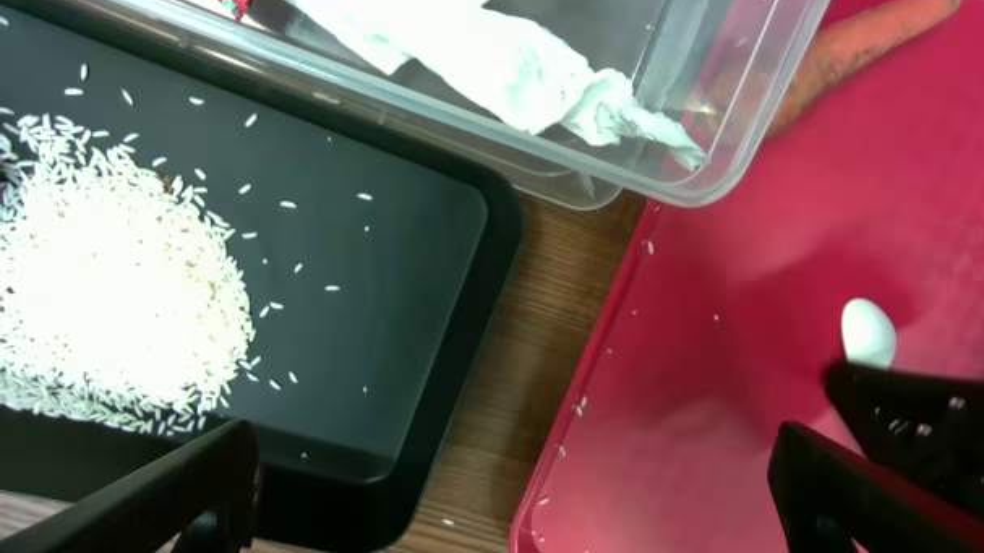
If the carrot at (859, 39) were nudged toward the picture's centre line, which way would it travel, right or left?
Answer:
left
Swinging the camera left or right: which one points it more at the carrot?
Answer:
right
